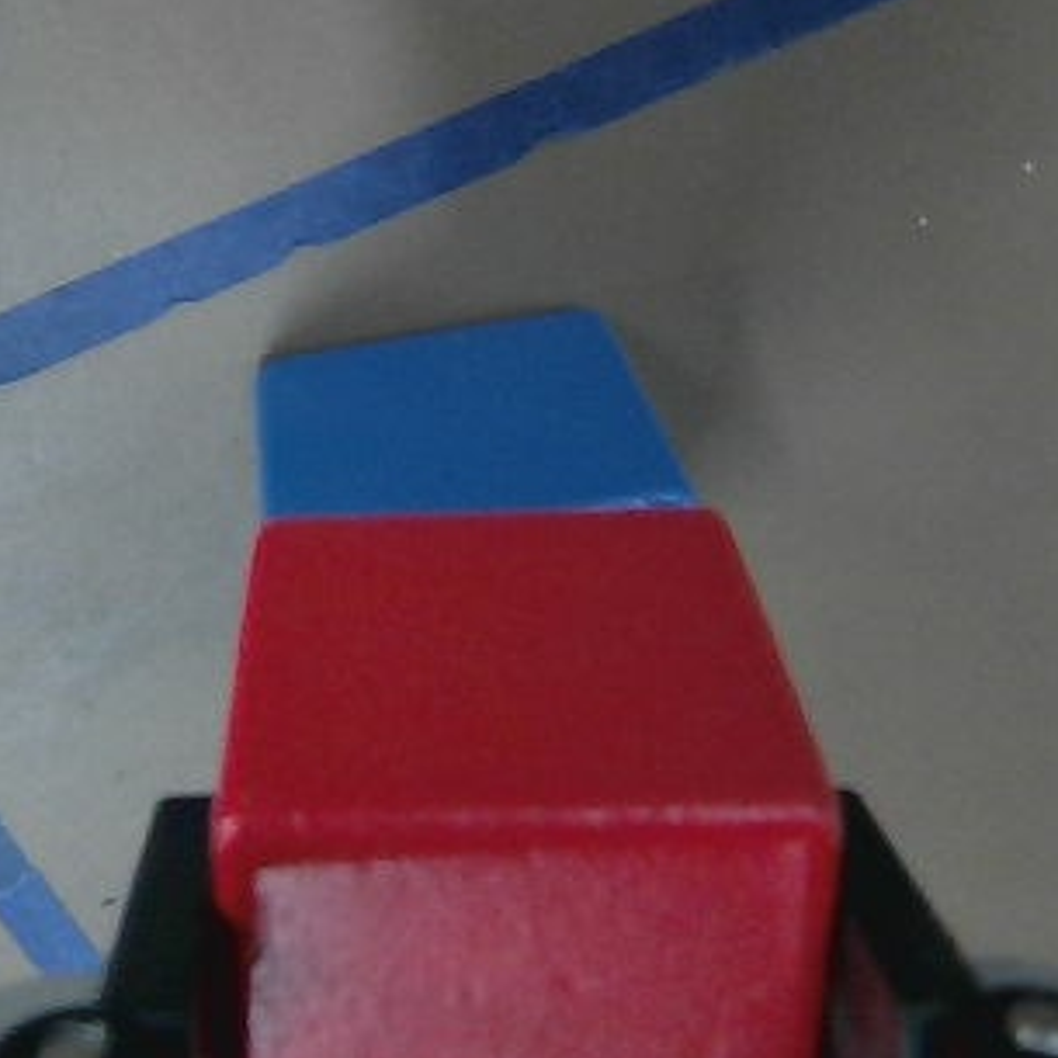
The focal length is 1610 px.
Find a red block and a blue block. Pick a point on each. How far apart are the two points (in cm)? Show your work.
Red block: at (529, 834), depth: about 13.0 cm
Blue block: at (504, 417), depth: about 20.0 cm
Gap across the image: about 2.9 cm
Depth gap = 20.0 - 13.0 = 7.0 cm
Straight-line distance = sqrt(gap across the image^2 + depth gap^2) = sqrt(2.9^2 + 7.0^2) = 7.6 cm
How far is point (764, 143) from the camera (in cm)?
21.5
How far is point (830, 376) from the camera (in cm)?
23.1
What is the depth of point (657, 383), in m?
0.229
